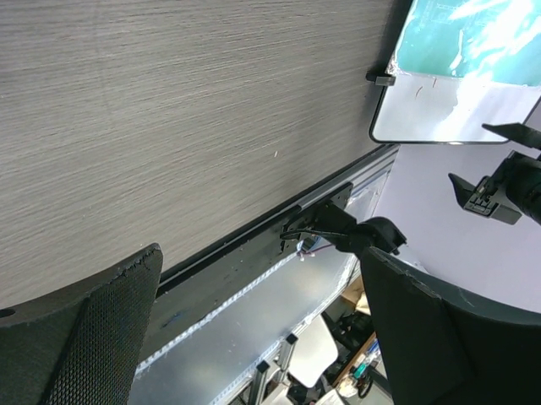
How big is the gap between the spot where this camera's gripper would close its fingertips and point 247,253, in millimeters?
353

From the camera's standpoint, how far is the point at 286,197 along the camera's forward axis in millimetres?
503

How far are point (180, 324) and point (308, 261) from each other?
13.22 inches

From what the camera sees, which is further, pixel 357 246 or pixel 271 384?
pixel 271 384

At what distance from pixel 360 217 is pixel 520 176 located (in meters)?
0.422

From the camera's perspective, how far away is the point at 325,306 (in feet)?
3.469

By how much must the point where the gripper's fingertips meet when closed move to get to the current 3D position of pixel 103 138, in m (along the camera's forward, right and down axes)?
(0.093, -0.120, -0.067)

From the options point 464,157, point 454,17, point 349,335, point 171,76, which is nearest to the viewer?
point 171,76

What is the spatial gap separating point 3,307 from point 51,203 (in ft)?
0.309

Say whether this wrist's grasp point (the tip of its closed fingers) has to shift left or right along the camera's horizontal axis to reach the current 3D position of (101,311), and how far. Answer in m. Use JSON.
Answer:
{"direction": "left", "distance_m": 0.043}

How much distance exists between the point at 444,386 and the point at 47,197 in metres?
0.259

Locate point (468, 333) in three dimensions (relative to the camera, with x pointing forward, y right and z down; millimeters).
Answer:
(70, 42, 27)

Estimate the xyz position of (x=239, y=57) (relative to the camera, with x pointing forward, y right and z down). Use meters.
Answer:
(0.297, -0.028, -0.132)

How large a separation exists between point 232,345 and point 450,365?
2.073 feet

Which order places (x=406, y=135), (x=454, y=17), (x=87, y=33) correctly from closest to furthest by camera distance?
(x=87, y=33) < (x=454, y=17) < (x=406, y=135)

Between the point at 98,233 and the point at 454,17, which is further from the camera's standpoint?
the point at 454,17

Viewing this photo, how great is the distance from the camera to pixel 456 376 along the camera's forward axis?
0.075 meters

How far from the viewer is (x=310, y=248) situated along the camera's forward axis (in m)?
0.680

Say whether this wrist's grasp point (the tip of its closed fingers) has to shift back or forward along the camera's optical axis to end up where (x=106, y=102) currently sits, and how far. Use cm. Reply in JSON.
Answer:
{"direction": "forward", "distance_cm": 8.1}

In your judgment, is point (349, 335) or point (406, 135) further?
point (349, 335)

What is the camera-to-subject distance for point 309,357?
1.736 metres

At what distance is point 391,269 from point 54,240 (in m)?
0.255

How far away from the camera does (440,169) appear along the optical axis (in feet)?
2.446

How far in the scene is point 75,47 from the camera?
200mm

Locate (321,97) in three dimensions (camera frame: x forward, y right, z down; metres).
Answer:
(0.429, 0.065, -0.139)

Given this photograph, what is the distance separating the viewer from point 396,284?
10.7 cm

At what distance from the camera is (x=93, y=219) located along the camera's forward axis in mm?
272
